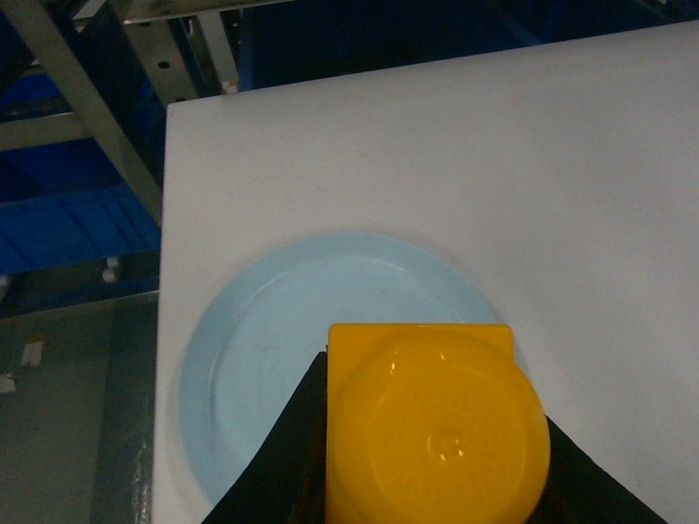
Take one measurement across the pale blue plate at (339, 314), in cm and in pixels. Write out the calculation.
True span ≈ 17.7 cm
Edges: (179, 419), (433, 254)
Apparent span = sqrt((433 - 179)^2 + (419 - 254)^2) = 303 px
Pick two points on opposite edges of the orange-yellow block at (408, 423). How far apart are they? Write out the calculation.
True span ≈ 3.4 cm
Edges: (327, 423), (547, 423)
Apparent span = 547 - 327 = 220 px
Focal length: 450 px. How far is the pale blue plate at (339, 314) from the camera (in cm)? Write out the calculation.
Depth = focal length * true span / apparent span = 450 * 17.7 / 303 = 26.3 cm
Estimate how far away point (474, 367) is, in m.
0.068
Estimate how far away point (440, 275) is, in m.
0.282
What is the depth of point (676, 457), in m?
0.229
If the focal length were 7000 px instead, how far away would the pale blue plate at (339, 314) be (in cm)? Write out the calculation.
Depth = focal length * true span / apparent span = 7000 * 17.7 / 303 = 408.9 cm
